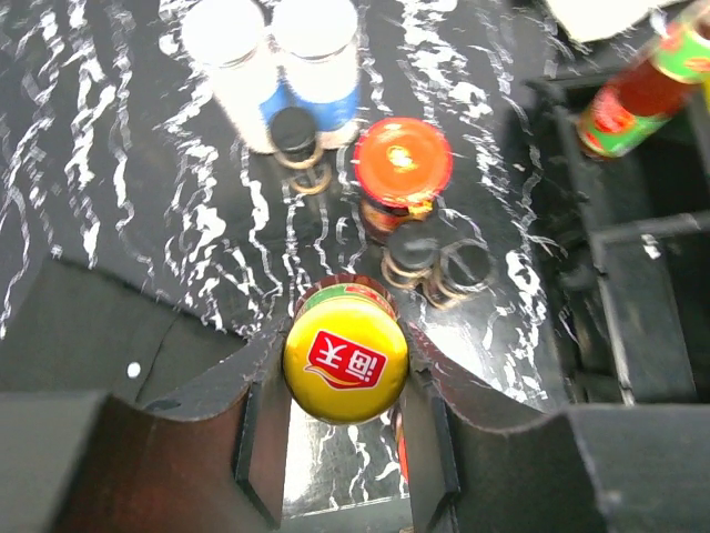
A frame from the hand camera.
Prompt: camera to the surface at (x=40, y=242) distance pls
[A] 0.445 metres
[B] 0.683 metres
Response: A

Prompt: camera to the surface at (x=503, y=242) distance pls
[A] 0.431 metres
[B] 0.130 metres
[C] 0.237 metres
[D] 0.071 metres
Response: A

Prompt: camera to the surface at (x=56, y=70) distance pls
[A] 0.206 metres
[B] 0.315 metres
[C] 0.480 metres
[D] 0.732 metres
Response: C

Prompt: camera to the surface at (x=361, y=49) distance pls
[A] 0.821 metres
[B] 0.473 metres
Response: B

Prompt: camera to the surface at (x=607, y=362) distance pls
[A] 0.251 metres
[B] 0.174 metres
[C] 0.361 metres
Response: C

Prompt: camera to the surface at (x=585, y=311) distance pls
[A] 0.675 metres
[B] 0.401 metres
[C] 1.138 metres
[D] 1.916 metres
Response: B

